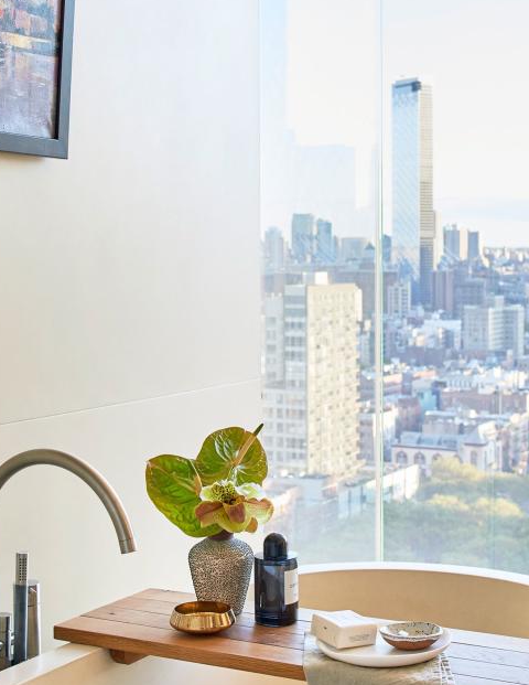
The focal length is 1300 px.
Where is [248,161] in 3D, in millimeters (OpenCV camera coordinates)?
(-34, -385, 2754)

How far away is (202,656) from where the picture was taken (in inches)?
75.2

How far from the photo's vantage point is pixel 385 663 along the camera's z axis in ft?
5.90

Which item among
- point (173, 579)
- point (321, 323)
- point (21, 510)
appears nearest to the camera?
point (21, 510)

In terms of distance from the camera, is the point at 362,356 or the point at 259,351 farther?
the point at 362,356

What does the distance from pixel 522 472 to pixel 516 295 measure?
1.64 ft

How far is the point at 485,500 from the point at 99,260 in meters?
1.80

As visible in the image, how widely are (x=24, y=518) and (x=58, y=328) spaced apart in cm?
32

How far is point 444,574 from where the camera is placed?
251 cm

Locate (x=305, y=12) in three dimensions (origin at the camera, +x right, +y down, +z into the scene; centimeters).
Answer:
(11, -89, 345)

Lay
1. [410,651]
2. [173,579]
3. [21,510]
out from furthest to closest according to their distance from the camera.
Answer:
[173,579] > [21,510] > [410,651]

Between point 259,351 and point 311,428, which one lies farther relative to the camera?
point 311,428

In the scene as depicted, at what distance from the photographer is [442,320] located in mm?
3759

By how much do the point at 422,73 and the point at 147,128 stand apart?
1543mm

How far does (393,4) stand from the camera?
3774 mm

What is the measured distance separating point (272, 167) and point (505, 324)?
0.83 metres

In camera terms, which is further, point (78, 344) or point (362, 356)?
point (362, 356)

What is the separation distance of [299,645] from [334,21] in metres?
2.04

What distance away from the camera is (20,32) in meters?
2.04

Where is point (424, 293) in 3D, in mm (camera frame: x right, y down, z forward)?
(467, -141, 3774)

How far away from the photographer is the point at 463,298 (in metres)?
3.73

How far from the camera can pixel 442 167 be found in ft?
12.2

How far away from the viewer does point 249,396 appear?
280 centimetres
